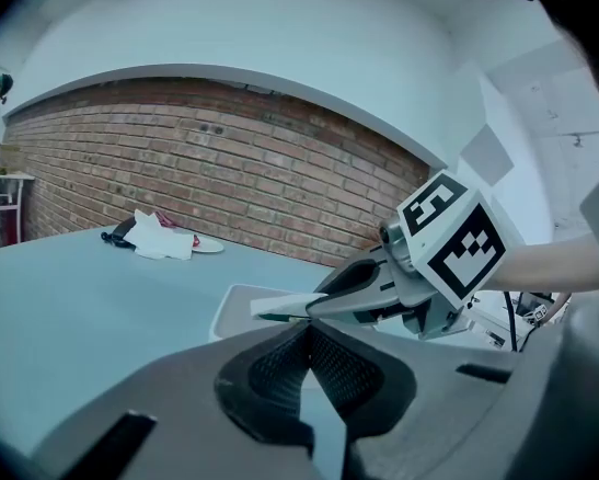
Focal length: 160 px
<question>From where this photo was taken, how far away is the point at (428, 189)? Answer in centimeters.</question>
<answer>approx. 11.5 cm</answer>
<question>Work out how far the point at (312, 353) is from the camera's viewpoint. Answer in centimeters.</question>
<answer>approx. 9.7 cm</answer>
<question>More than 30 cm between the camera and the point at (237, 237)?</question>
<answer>yes</answer>
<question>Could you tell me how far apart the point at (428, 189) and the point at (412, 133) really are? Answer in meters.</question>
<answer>approx. 0.744 m</answer>
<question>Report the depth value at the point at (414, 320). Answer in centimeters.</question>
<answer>approx. 13.0 cm</answer>
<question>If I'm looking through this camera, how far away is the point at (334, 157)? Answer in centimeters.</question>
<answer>approx. 68.0 cm</answer>
